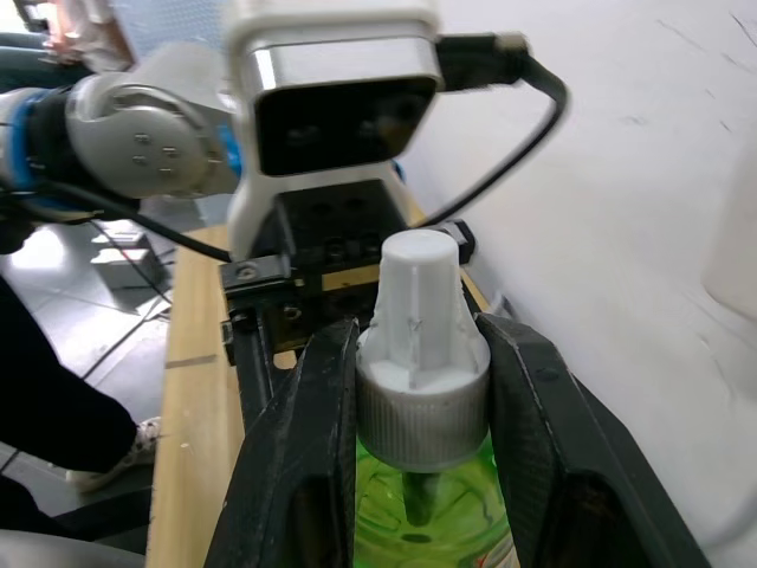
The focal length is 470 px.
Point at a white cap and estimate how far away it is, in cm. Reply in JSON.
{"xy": [418, 296], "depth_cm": 7.9}
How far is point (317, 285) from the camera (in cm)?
13.7
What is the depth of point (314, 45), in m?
0.09
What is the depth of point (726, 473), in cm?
24.9
